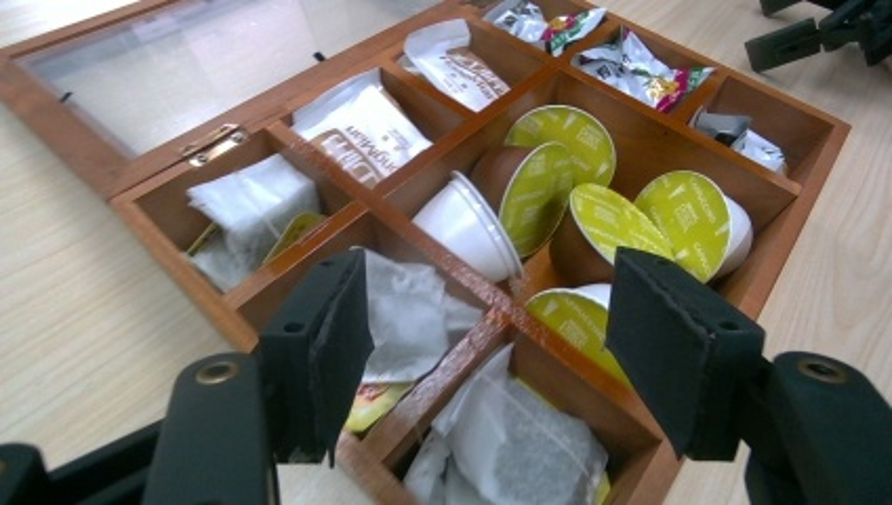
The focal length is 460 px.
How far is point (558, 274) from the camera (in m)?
0.199
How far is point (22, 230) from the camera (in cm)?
21.0
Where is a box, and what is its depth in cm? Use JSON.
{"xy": [139, 169], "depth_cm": 17.4}
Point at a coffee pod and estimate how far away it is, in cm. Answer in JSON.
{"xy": [457, 217], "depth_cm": 17.2}
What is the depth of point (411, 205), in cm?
18.4
